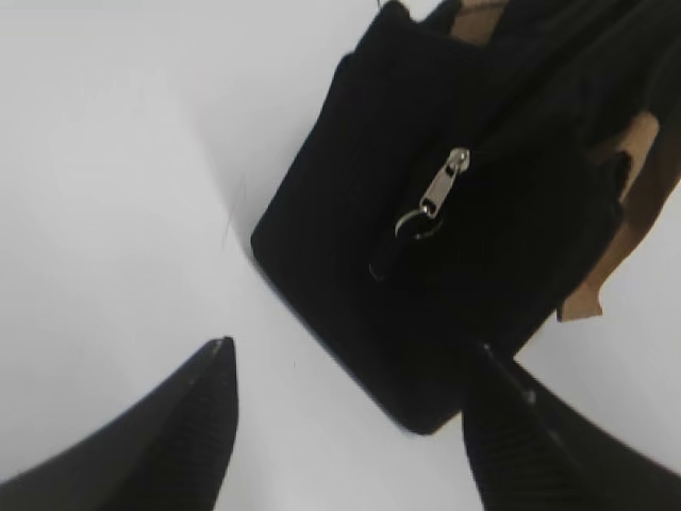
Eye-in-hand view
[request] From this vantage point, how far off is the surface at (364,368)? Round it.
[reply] 0.25m
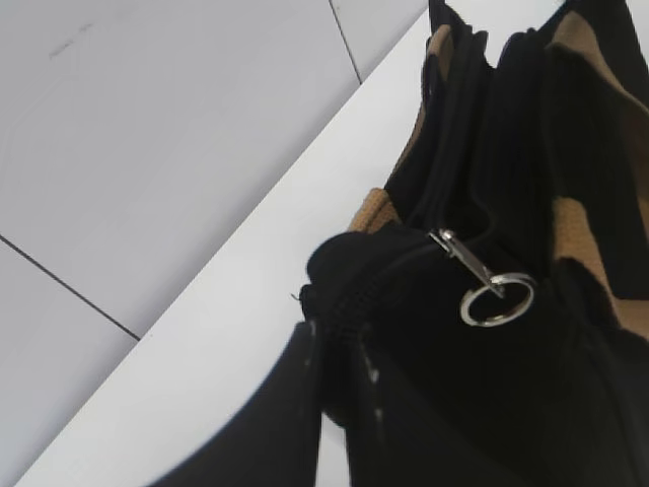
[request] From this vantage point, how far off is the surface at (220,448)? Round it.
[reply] 0.07m
